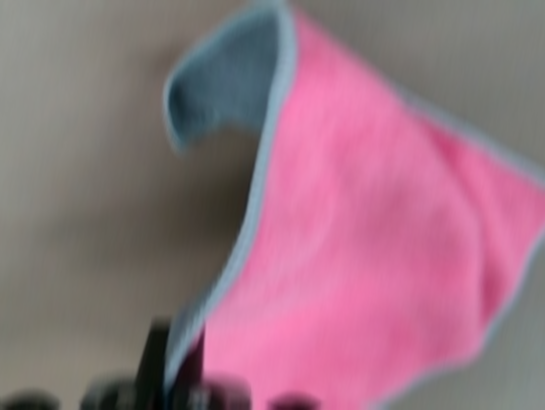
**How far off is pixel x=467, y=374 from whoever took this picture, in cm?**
Its depth is about 33.3cm.

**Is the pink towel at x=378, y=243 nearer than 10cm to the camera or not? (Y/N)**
N

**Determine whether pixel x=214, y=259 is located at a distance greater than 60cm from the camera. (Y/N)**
N

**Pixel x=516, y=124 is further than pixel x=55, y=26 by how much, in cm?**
Roughly 7.4cm farther from the camera.

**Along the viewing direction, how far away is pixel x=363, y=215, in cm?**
That's 23.2cm.

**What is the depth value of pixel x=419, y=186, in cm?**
It's roughly 23.6cm from the lens.

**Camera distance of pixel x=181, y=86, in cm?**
Looks like 22.3cm.

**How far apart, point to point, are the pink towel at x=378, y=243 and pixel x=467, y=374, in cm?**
Just about 13.7cm.

